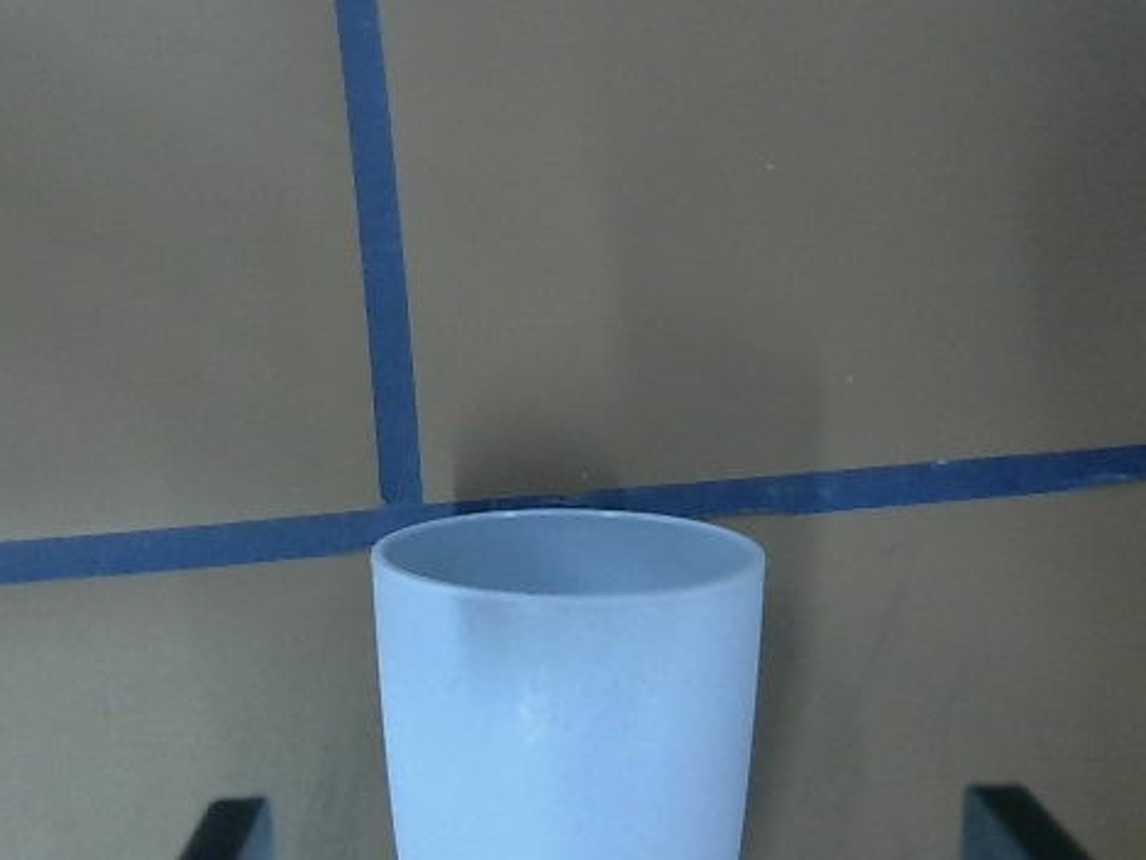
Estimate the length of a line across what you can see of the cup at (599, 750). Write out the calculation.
Actual span ≈ 6.8 cm
Endpoints: (387, 750), (748, 750)
Apparent span = 748 − 387 = 361 px
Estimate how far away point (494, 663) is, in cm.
19.5
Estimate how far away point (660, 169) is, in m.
0.268
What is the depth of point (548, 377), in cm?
26.8
